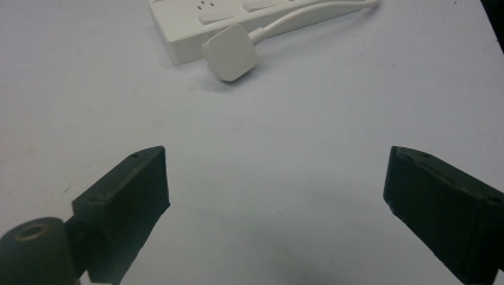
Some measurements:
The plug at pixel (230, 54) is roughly 4.0 centimetres across.
